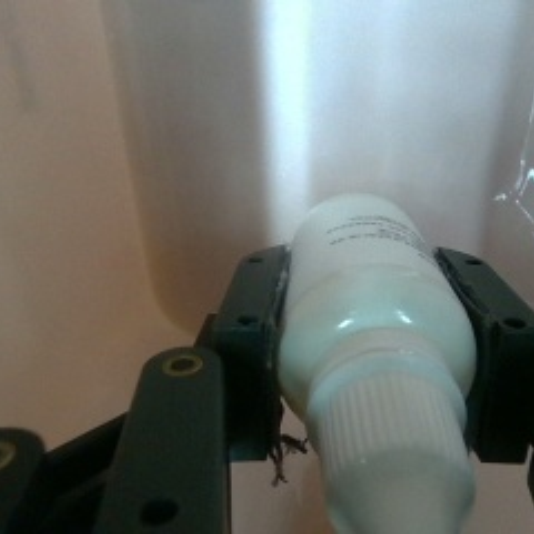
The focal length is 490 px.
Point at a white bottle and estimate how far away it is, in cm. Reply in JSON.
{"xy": [379, 339], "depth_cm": 7.1}
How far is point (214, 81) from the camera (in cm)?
11.8
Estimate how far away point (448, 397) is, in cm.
6.7
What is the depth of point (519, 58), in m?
0.113
